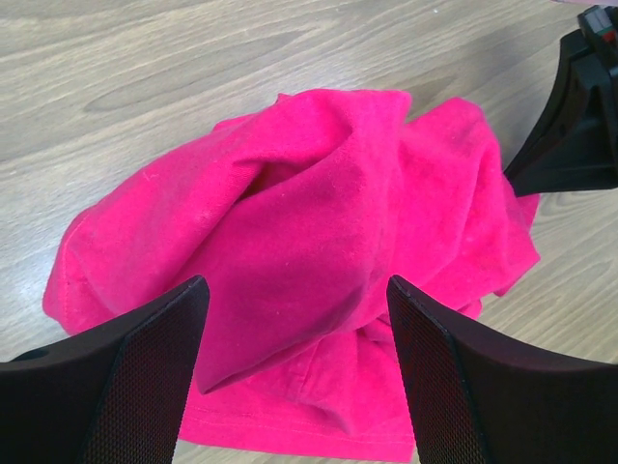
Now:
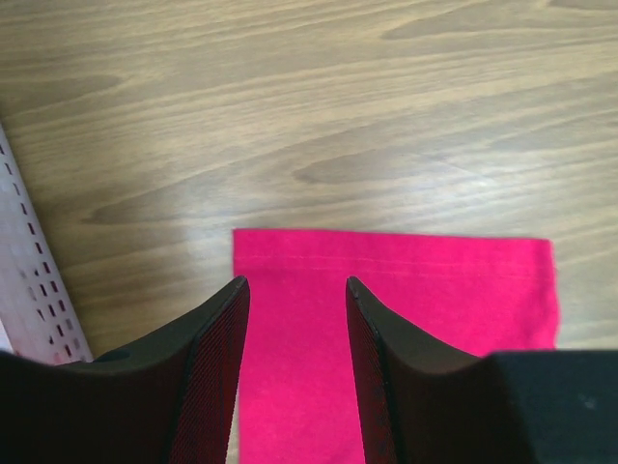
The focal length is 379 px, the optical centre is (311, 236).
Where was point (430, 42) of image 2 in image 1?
out of view
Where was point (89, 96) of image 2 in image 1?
out of view
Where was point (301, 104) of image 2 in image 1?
out of view
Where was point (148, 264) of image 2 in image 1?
out of view
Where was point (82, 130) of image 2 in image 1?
out of view
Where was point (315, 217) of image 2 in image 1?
out of view
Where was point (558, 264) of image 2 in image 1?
out of view
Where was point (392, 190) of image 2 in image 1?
out of view
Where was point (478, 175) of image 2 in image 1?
out of view
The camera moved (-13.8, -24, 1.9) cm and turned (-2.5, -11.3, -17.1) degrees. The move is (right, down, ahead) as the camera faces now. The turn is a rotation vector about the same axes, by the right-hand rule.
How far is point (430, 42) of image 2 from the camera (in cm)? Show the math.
In image 1: out of view, so can't triangulate
Estimated depth ≈ 21.3 cm
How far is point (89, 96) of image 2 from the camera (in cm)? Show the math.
In image 1: out of view, so can't triangulate
Estimated depth ≈ 20.7 cm
